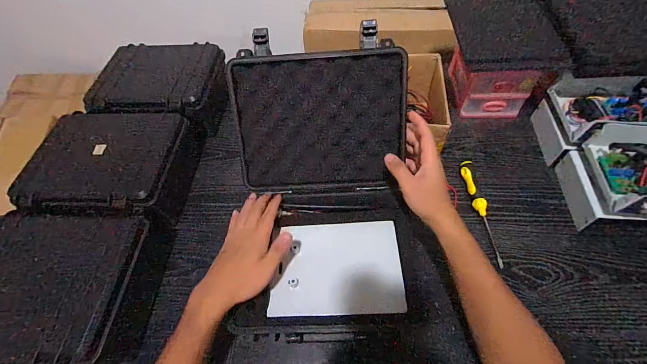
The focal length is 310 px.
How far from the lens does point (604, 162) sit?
0.524 m

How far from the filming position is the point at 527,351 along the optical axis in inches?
14.79

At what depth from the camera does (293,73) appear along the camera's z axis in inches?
19.63

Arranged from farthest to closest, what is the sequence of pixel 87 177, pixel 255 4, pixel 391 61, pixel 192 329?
pixel 255 4 → pixel 87 177 → pixel 391 61 → pixel 192 329

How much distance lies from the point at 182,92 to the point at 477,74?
0.649 m

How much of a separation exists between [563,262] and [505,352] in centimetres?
24.3

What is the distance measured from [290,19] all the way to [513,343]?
3.521ft

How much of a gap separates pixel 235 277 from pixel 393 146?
315mm

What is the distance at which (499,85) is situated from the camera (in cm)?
66.4

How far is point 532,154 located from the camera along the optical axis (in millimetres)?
644

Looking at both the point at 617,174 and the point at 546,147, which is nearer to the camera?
the point at 617,174

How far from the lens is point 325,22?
0.957 metres

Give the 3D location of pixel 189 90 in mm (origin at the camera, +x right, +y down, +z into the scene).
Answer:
(-296, -203, 677)

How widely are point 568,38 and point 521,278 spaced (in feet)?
1.537

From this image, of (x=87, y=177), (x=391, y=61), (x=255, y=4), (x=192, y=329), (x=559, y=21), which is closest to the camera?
(x=192, y=329)

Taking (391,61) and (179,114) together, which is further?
(179,114)

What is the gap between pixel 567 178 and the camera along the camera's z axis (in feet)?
1.927

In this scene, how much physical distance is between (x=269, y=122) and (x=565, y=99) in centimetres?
59.5

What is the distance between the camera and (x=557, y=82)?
617 mm

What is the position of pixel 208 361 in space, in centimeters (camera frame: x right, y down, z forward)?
(-14.9, 23.3, 39.9)

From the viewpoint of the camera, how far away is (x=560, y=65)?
61.1 cm

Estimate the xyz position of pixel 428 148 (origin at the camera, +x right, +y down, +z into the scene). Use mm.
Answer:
(152, -48, 442)
